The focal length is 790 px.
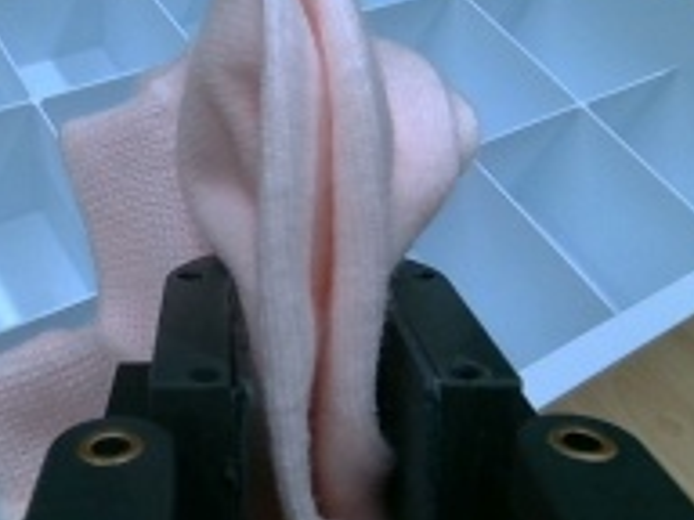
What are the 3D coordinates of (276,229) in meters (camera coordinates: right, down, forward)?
(-0.008, -0.003, 0.087)

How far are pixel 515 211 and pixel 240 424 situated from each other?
0.196m

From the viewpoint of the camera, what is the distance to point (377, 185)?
3.54 inches

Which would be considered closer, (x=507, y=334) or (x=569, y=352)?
(x=569, y=352)

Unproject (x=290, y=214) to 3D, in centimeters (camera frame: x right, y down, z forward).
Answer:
(-0.6, -0.5, 8.7)

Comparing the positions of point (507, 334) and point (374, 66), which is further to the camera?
point (507, 334)

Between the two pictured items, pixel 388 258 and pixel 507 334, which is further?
pixel 507 334

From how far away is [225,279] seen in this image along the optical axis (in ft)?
0.314

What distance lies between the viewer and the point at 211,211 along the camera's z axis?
108mm

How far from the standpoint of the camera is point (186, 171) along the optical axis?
118 millimetres

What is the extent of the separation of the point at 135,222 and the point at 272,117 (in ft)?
0.159

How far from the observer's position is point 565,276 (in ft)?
0.830

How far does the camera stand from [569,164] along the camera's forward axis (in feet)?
1.022

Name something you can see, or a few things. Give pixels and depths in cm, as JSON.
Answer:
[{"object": "pale pink cloth", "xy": [298, 175], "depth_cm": 8.8}]

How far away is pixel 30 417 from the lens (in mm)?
120

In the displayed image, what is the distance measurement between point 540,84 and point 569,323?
0.100 meters

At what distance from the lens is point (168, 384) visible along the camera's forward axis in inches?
2.84

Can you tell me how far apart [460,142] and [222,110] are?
32 millimetres
